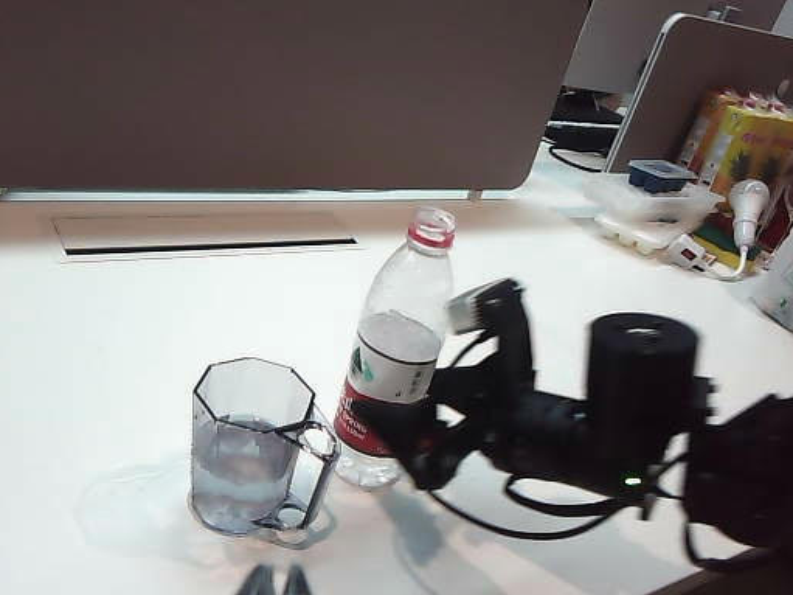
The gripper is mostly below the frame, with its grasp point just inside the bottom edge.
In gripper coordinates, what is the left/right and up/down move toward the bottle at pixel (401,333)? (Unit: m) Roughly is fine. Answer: It's 0.04 metres right and 0.17 metres down.
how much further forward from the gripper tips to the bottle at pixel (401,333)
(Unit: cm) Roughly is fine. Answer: 35 centimetres along the approach axis.
